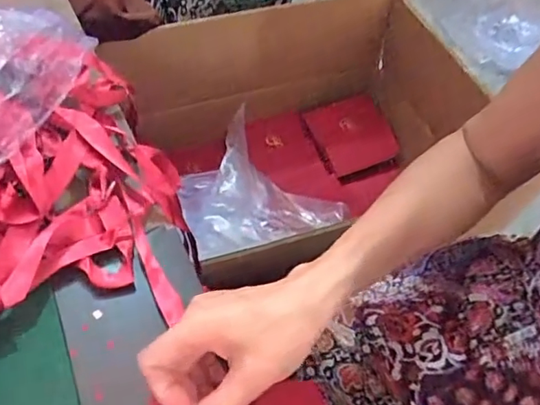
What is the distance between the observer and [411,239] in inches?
15.82

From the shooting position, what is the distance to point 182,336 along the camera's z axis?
1.053 feet

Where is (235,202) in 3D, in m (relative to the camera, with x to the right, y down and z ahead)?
(-0.041, 0.000, 0.621)

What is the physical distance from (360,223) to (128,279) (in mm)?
186

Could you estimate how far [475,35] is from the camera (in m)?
1.360

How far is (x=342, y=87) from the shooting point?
97.2 cm

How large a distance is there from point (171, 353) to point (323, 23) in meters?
0.660

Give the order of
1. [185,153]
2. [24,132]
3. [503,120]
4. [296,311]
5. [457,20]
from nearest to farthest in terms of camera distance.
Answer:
[296,311], [24,132], [503,120], [185,153], [457,20]

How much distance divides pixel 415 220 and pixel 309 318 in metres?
0.121

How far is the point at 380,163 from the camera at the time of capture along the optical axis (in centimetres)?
96.0

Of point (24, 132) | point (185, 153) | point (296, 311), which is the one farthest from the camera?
point (185, 153)

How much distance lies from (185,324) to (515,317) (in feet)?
0.869

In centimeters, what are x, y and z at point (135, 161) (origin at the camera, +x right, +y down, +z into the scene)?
(-12.5, -3.8, 47.5)

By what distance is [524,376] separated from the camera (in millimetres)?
413

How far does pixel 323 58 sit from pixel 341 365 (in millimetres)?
571

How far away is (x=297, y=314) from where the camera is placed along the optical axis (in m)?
0.334

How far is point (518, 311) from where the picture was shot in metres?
0.434

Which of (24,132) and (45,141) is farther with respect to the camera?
(45,141)

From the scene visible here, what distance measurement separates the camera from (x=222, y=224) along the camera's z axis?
613mm

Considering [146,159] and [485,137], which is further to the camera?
[146,159]

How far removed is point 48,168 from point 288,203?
0.384 metres

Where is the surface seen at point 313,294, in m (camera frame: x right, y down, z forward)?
(0.027, 0.059, 0.343)
